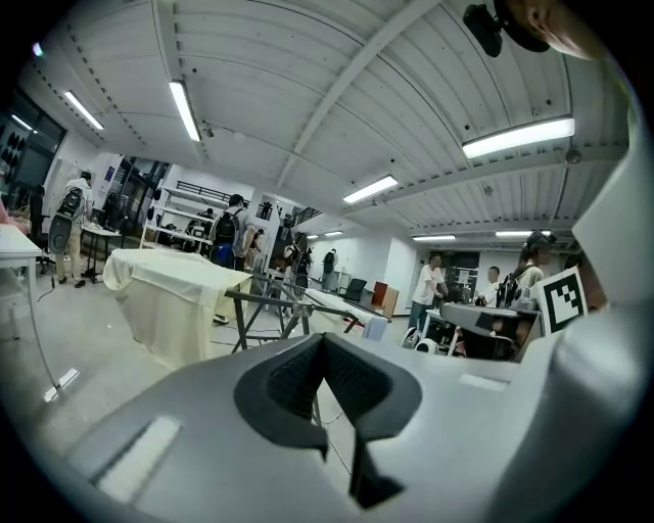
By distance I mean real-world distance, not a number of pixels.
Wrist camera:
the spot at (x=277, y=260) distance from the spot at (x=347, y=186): 2.3 metres
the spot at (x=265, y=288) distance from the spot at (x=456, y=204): 4.4 metres
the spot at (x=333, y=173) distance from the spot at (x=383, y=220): 2.5 metres
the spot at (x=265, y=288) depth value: 3.2 metres
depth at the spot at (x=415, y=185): 2.4 metres
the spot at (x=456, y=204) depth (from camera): 2.5 metres
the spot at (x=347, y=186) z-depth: 3.2 metres
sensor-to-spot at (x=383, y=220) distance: 4.6 metres
